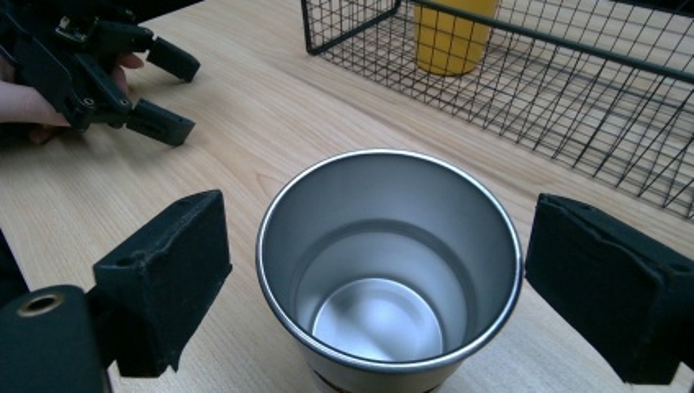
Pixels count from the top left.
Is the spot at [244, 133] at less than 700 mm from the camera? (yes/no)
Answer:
Yes
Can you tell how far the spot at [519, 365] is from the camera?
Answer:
158 mm
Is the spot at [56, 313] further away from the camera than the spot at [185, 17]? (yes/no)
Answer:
No
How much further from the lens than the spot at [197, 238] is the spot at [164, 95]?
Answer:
249 mm
